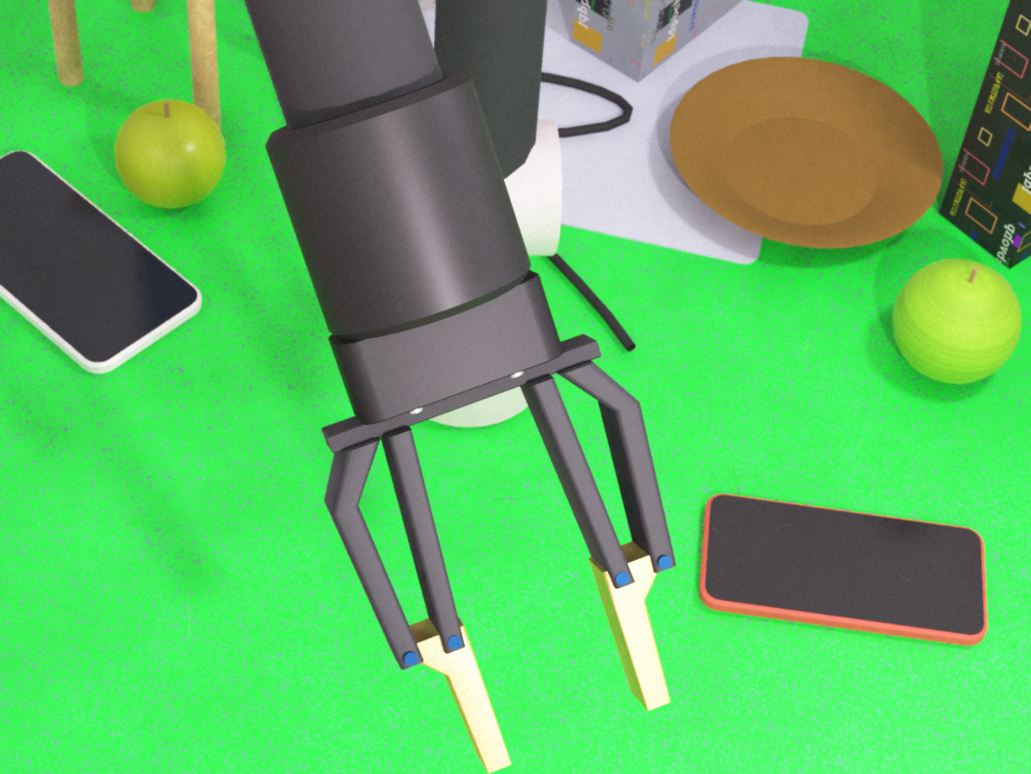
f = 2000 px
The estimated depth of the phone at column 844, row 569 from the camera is 99.2 cm.
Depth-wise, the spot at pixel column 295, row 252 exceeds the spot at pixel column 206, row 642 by 16.5 cm.
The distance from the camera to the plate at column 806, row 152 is 118.8 cm.
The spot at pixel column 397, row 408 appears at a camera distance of 62.3 cm.
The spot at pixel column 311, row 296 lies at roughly 109.3 cm from the camera.
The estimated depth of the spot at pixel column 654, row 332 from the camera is 109.4 cm.
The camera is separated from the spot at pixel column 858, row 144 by 119.6 cm.
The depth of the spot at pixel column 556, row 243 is 95.3 cm.
